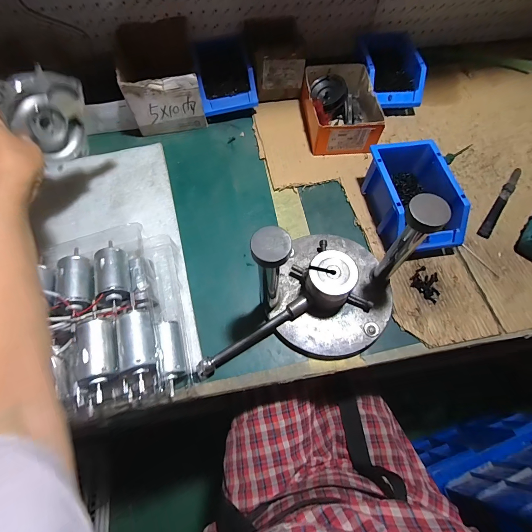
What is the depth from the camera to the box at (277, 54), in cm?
63.9
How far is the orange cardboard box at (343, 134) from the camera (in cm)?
59.1
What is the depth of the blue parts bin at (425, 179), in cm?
48.7
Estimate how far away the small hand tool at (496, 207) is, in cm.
53.4
